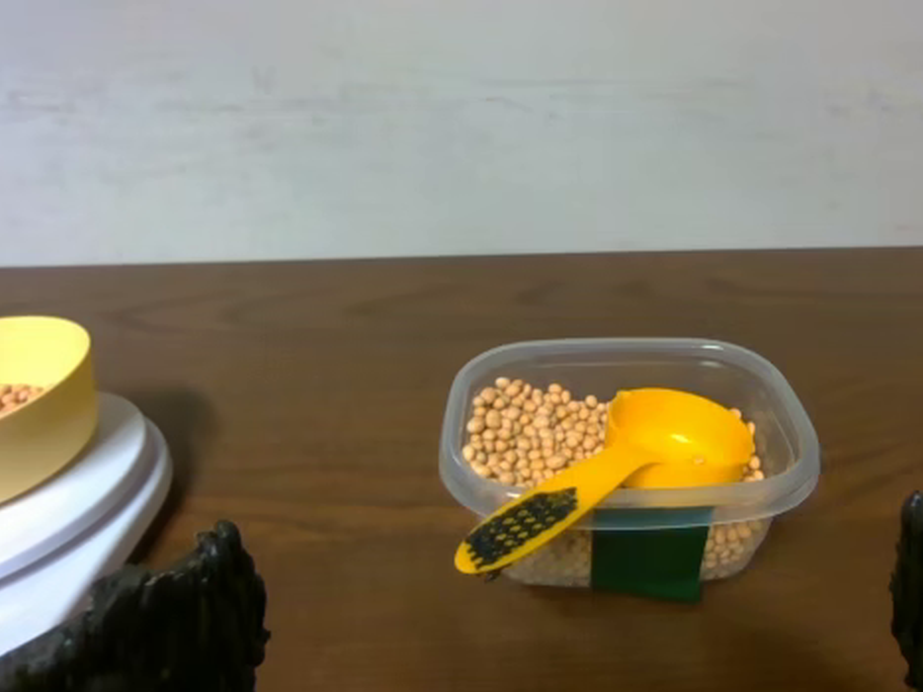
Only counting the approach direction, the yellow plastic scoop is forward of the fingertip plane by 164mm.
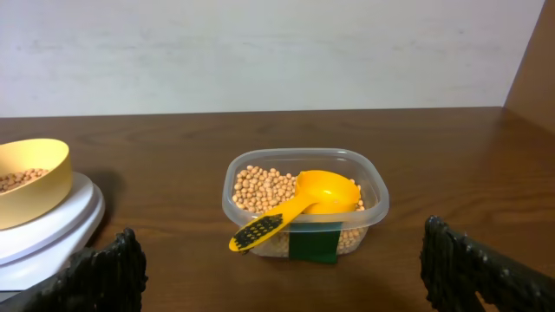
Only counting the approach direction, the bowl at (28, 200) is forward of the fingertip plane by 147mm.
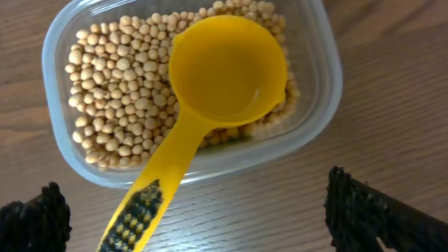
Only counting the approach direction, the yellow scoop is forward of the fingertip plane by 82mm.
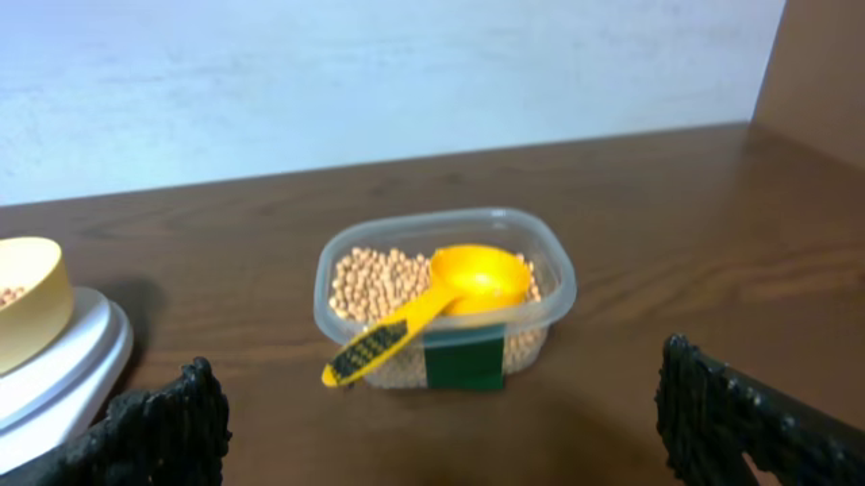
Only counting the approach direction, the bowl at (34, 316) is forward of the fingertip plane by 151mm.
